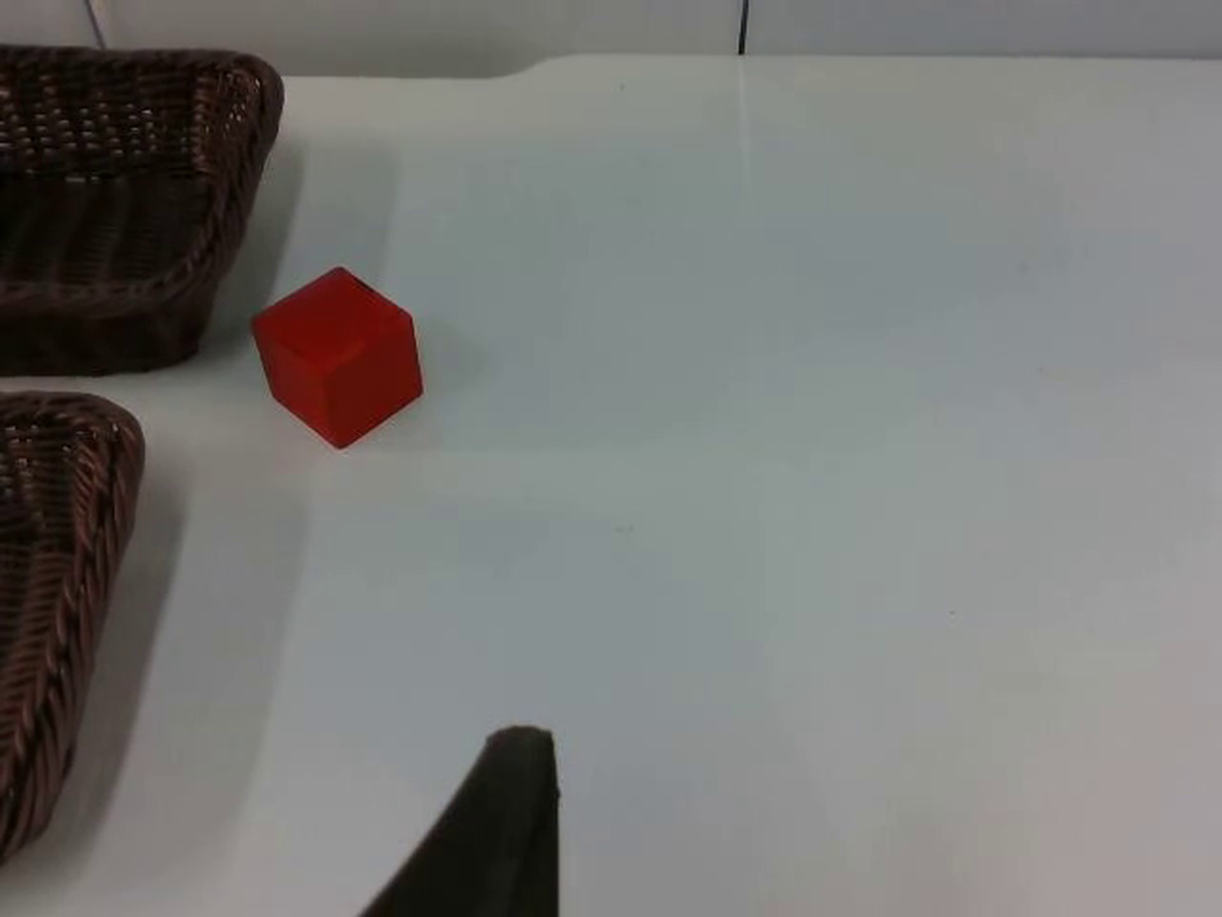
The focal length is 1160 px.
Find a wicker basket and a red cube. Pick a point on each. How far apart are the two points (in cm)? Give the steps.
Wicker basket: pixel (134, 151), depth: about 61.3 cm
Red cube: pixel (337, 344), depth: about 49.0 cm
Difference in the image plane: about 17.7 cm
Depth difference = 61.3 - 49.0 = 12.3 cm
Distance = sqrt(difference in the image plane^2 + depth difference^2) = sqrt(17.7^2 + 12.3^2) = 21.6 cm
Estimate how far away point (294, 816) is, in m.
0.405
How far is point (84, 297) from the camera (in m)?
0.479
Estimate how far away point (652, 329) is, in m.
0.566
